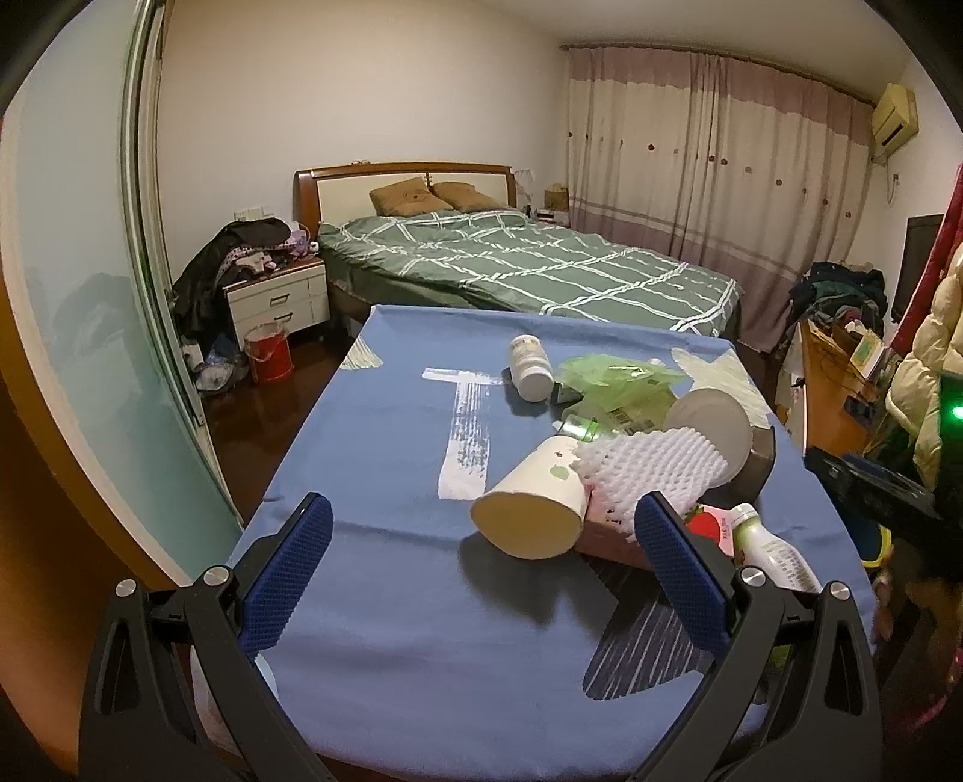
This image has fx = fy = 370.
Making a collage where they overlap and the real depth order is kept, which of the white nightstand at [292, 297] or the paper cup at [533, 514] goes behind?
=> the white nightstand
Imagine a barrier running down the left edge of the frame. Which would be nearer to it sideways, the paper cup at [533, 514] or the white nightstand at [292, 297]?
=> the white nightstand
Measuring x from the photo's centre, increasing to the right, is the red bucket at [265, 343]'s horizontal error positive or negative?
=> negative
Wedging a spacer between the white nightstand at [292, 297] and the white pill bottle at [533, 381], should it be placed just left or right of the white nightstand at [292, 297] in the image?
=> right
